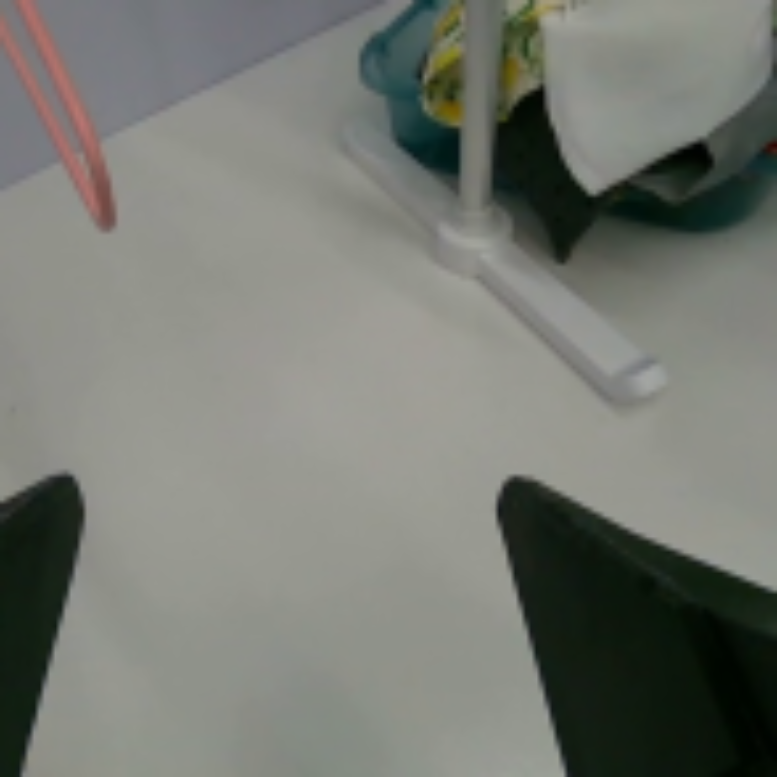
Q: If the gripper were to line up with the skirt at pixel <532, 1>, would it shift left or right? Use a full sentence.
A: Aligning the TCP with the skirt at pixel <532, 1> requires a shift to the right.
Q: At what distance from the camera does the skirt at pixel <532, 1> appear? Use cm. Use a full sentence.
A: The estimated depth of the skirt at pixel <532, 1> from the camera is 44.6 cm.
